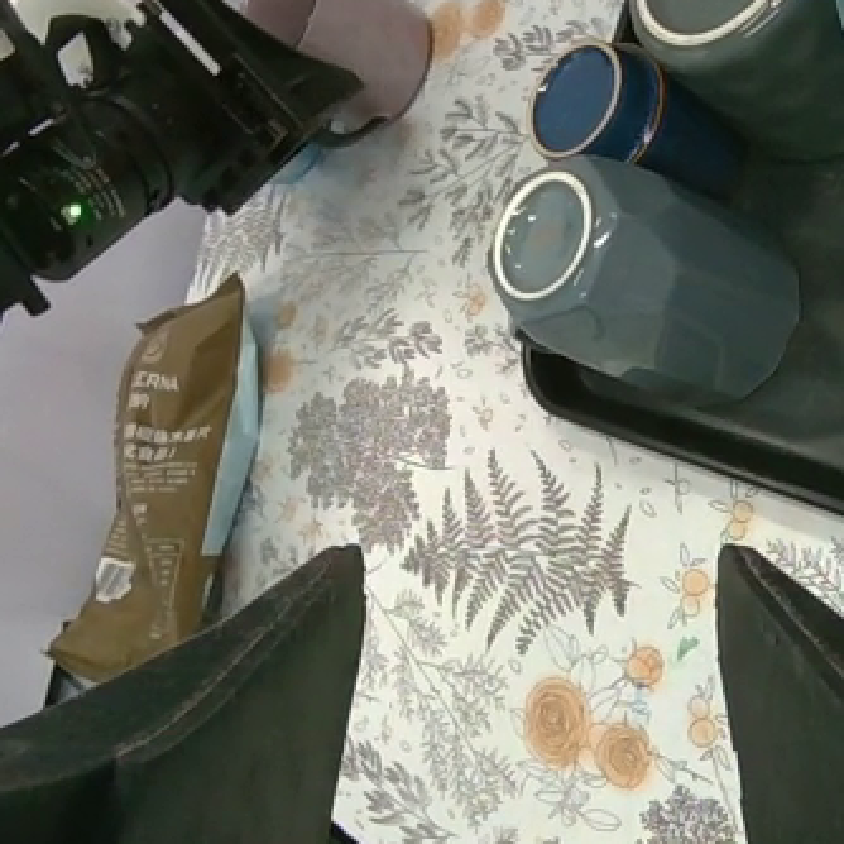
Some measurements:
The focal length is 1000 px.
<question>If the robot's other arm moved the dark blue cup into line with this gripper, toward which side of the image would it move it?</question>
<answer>left</answer>
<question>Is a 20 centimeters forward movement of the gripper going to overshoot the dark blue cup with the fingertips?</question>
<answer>no</answer>
